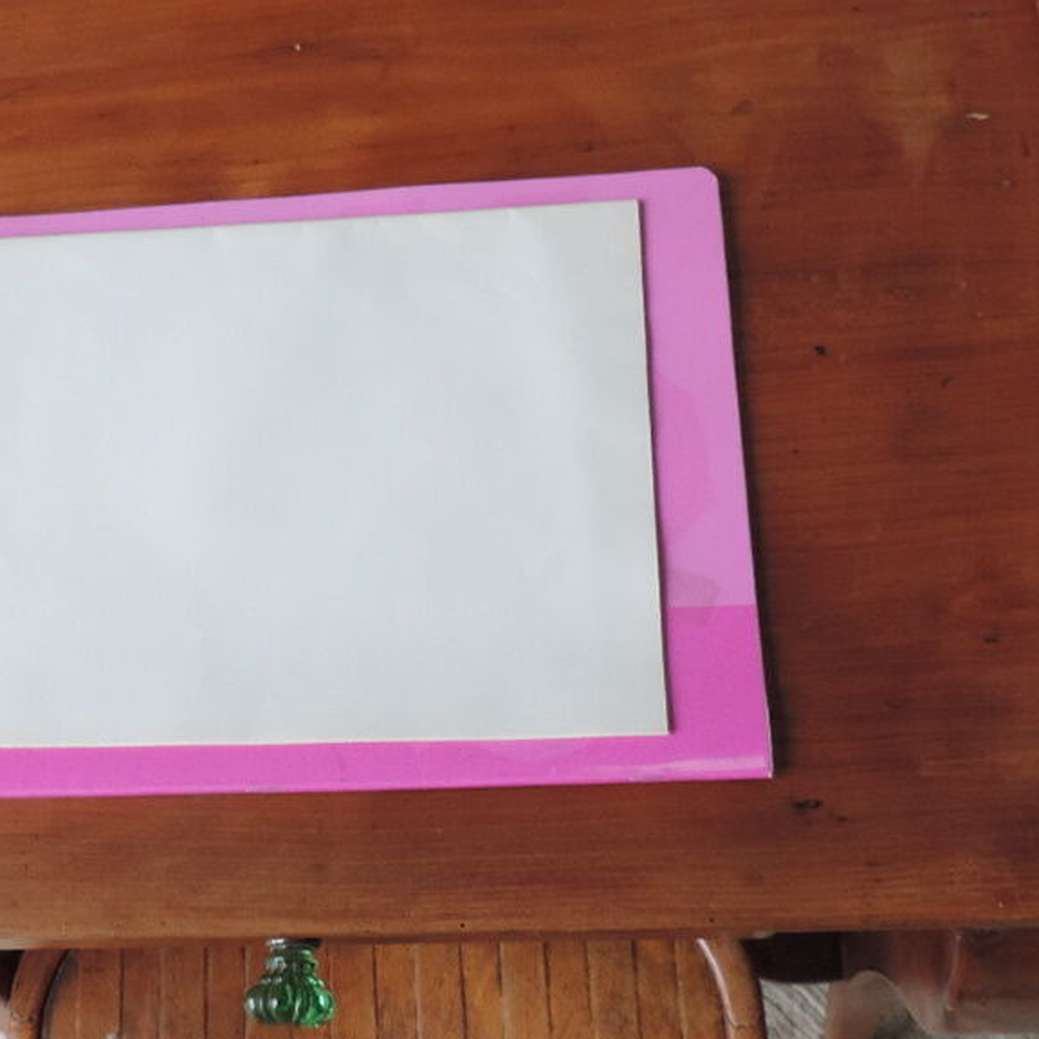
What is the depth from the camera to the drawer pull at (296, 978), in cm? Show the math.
Opposite edges: (243, 1003), (337, 1003)
Real span parallel to the image plane ≈ 3.4 cm
Span in pixels = 337 − 243 = 94 px
Focal length ≈ 1620 px
Distance from the camera = focal length × real span / span in pixels = 1620 × 3.4 / 94 = 58.6 cm
